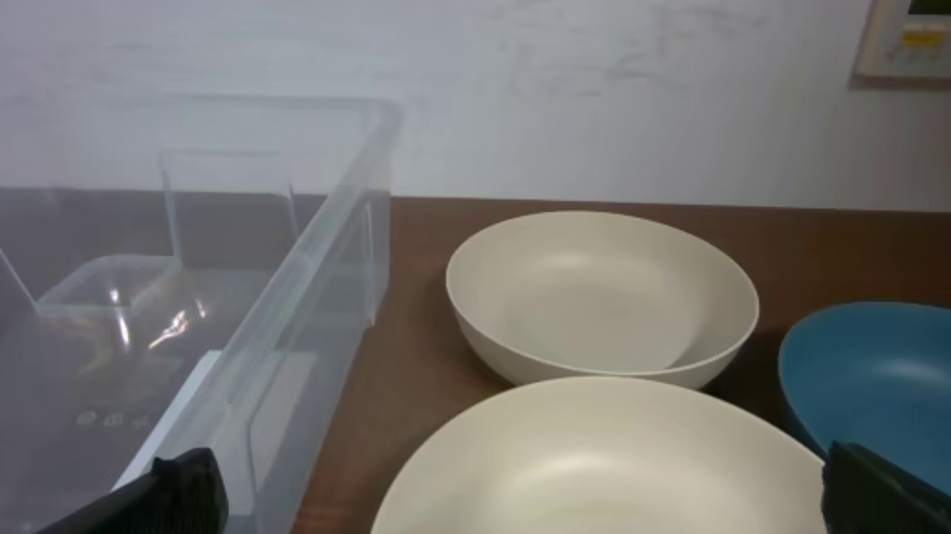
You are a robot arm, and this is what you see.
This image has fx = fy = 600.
- Compared with panning right, does panning the camera left carry less or more chance of the blue plate @ column 926, row 383 blocking the middle of the view?
- less
- Swinging the camera to the left, is the blue plate @ column 926, row 383 lost from view earlier or later than the middle of the current shot?
- earlier
